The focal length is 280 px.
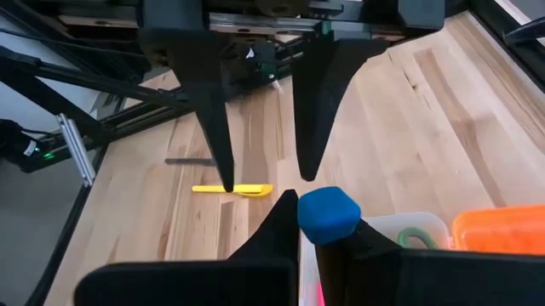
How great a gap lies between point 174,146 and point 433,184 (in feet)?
1.351

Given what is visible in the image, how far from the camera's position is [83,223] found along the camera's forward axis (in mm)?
489

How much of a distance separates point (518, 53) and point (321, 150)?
335mm

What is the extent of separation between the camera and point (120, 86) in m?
0.488

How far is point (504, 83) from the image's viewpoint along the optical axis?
1.039 ft

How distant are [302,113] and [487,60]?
325 millimetres

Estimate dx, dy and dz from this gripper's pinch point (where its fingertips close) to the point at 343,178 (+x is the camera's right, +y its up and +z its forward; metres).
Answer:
(0.069, -0.014, 0.225)

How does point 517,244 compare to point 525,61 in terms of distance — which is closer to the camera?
point 517,244

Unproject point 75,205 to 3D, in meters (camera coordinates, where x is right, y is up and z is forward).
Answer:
(-0.394, -0.103, 0.529)

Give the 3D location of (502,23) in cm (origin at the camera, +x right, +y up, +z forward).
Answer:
(28.5, 16.4, 34.5)

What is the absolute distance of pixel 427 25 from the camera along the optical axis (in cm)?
12.8

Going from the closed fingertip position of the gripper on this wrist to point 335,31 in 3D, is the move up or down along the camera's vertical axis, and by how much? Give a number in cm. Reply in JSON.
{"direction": "up", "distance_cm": 7.4}

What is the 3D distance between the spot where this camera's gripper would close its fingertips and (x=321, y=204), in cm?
3.2

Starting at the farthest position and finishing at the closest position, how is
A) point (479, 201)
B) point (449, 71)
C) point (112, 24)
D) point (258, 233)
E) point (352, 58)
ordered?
1. point (449, 71)
2. point (479, 201)
3. point (352, 58)
4. point (112, 24)
5. point (258, 233)

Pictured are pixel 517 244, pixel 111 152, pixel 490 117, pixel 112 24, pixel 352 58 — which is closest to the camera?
pixel 112 24

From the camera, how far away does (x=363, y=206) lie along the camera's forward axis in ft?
1.004

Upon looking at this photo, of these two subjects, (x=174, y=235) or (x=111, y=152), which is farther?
(x=111, y=152)

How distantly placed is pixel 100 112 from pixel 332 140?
0.539 metres

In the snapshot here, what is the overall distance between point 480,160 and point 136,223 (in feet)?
1.551

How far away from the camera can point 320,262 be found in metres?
0.082

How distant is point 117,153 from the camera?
56.6cm

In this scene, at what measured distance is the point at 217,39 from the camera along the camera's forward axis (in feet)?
0.342

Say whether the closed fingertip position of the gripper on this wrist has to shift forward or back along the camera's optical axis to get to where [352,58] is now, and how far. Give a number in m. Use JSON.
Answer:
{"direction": "forward", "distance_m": 0.021}

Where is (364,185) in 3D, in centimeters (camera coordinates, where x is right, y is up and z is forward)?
(10.0, -3.9, 31.9)

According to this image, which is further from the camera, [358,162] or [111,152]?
[111,152]

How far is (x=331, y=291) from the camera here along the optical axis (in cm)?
7.2

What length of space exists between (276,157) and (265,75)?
159 millimetres
